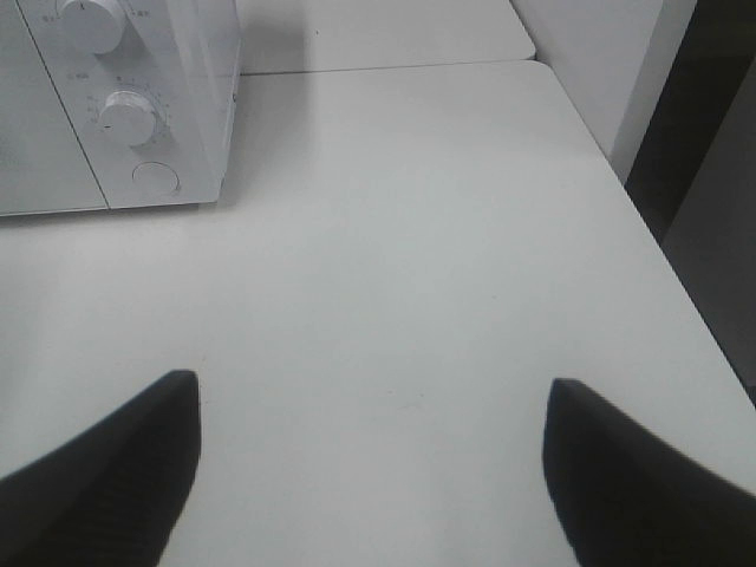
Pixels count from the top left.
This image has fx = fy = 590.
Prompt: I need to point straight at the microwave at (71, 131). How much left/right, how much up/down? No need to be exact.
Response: 221 millimeters to the left and 5 millimeters up

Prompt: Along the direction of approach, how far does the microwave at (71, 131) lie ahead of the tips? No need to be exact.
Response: 351 millimeters

